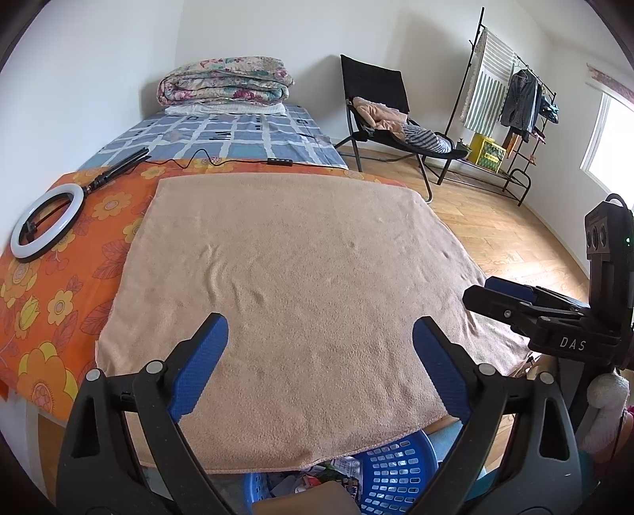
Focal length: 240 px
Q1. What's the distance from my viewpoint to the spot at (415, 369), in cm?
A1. About 26.5 centimetres

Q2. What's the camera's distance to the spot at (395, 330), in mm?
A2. About 301 millimetres

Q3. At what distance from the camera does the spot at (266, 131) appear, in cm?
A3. About 90.3 centimetres

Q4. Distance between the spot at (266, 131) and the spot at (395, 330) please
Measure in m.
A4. About 0.902 metres

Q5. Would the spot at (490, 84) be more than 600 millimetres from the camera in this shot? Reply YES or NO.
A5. YES

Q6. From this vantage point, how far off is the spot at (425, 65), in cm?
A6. About 145.6 centimetres

